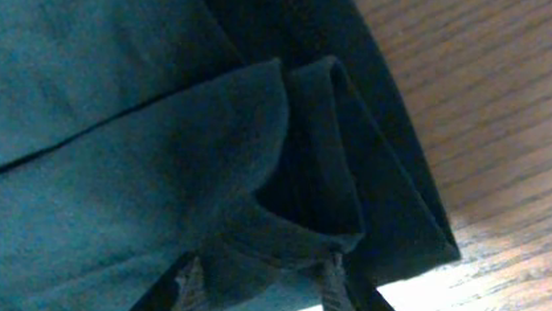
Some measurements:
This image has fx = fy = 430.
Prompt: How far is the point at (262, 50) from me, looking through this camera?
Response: 0.109 meters

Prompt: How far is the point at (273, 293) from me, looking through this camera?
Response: 0.113 meters

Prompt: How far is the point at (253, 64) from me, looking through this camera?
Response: 0.109 meters

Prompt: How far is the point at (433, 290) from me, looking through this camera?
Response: 0.119 meters

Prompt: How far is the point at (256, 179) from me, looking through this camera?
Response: 0.099 meters

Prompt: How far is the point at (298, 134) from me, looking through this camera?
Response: 0.102 meters

